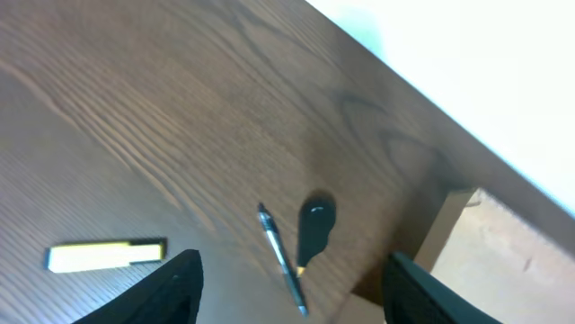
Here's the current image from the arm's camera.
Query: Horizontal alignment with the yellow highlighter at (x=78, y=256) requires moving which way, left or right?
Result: left
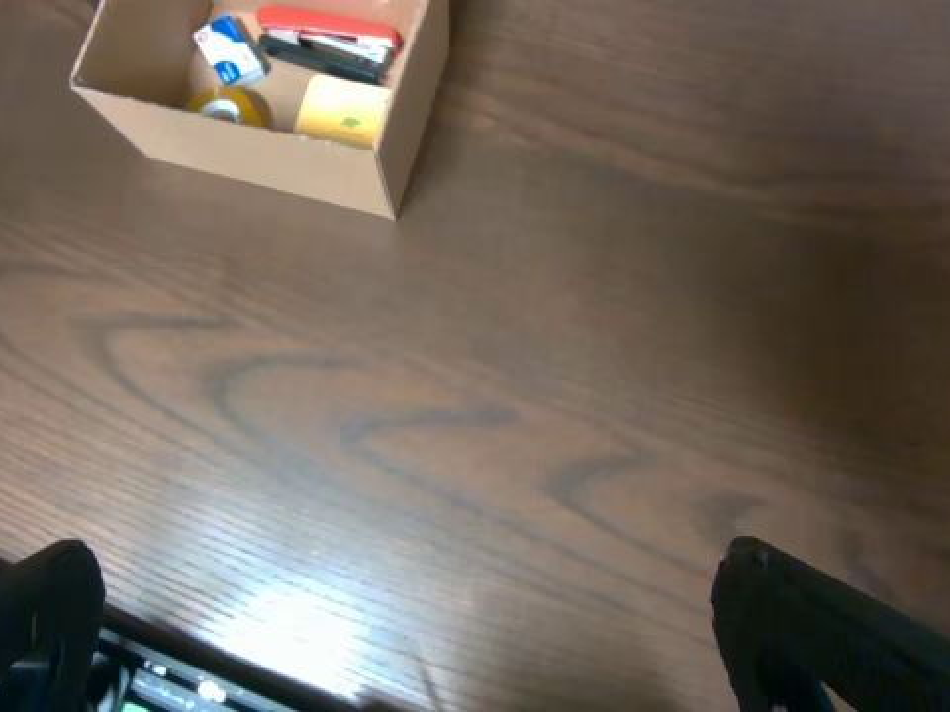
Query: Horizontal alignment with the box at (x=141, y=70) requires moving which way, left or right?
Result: left
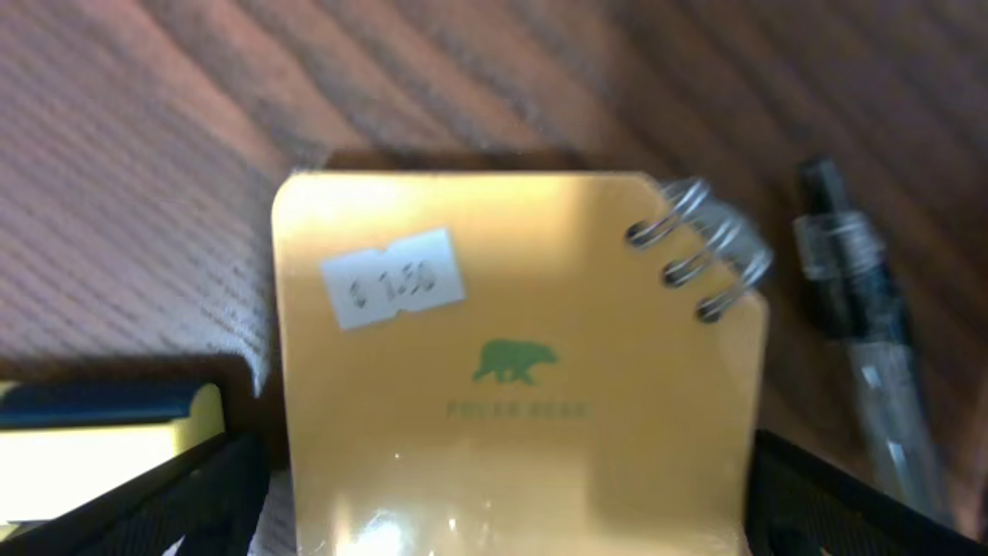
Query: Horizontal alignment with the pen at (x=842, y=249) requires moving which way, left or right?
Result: right
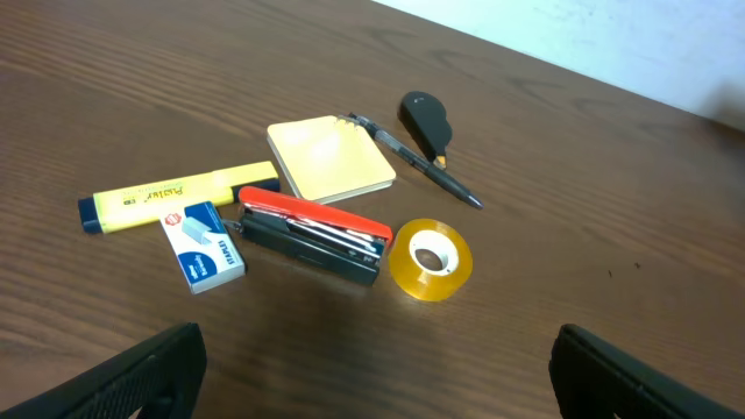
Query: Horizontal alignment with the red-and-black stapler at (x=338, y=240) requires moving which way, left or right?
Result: left
